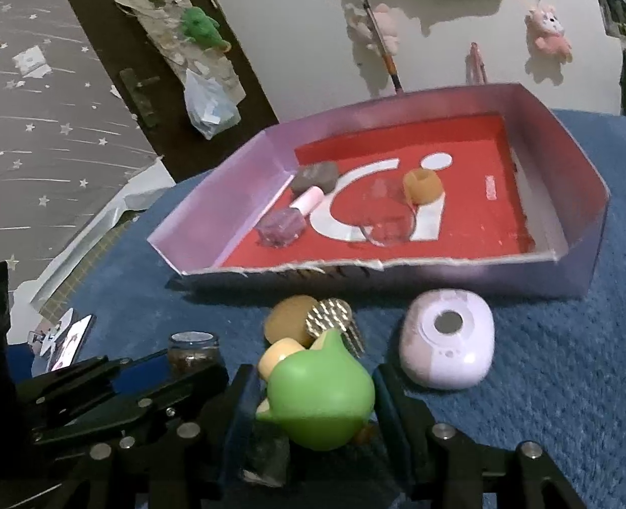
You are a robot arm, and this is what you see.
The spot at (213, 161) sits 118 cm from the camera.
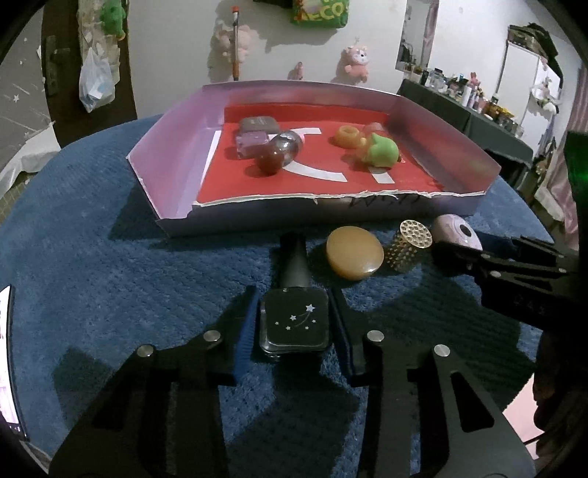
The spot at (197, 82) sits 108 cm from the camera.
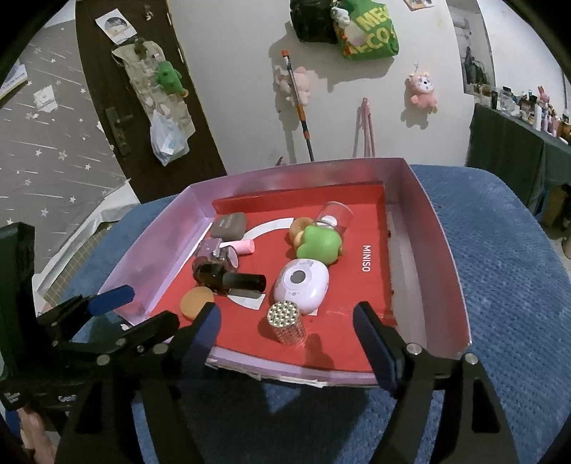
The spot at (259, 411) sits 13 cm from the camera.
